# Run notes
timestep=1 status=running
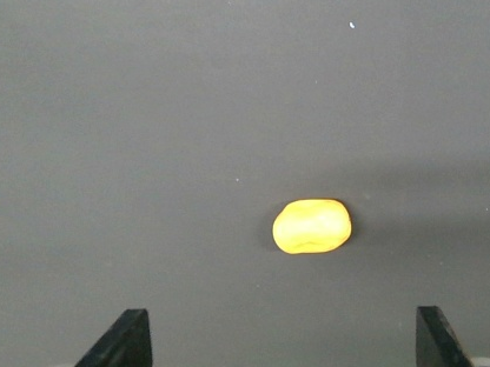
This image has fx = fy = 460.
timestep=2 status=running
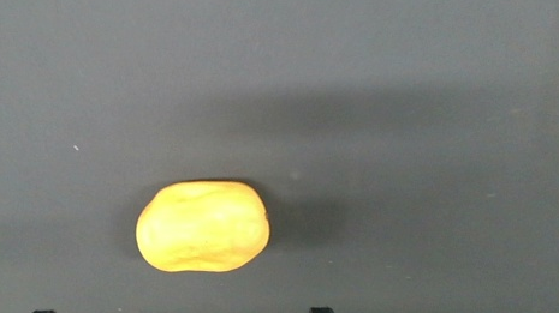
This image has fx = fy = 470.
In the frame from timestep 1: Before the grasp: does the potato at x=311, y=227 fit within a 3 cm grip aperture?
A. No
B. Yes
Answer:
A.
